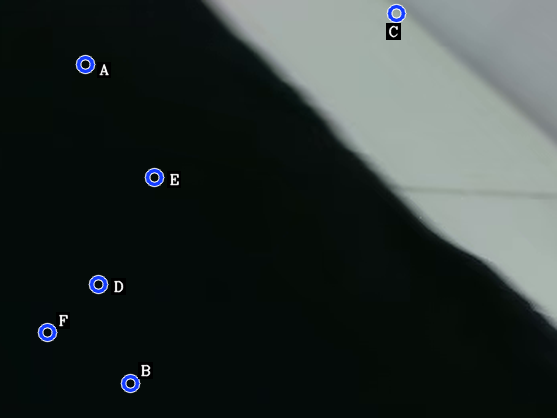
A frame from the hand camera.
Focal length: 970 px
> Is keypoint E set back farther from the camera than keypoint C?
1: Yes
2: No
2
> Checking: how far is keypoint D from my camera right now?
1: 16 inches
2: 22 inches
1
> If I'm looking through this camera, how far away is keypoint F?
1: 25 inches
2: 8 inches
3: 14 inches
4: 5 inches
3
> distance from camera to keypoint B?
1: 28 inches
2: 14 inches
2
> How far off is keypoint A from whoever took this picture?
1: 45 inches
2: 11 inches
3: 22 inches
3
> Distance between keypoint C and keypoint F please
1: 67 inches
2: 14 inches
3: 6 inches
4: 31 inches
4
